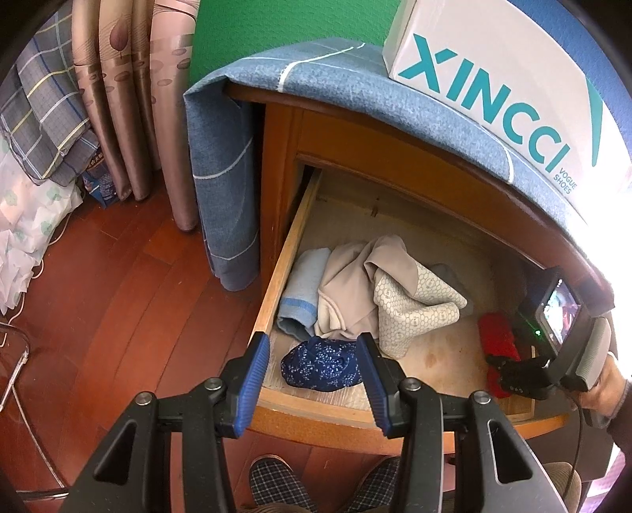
The scene depth at pixel column 146, row 383 is 15.3 in.
Between pixel column 387, row 97 and pixel column 399, row 315, the one closer to the camera is pixel column 387, row 97.
The z-distance from the camera to pixel column 252, row 97 is 4.5 in.
The depth of pixel column 342, row 470 is 14.9 in.
Measured from the camera, pixel column 373, row 195 is 12.8 in away.
The camera is separated from pixel column 287, row 231 by 11.2 in.
Pixel column 373, row 195 and pixel column 252, row 97 are 9.6 in apart.
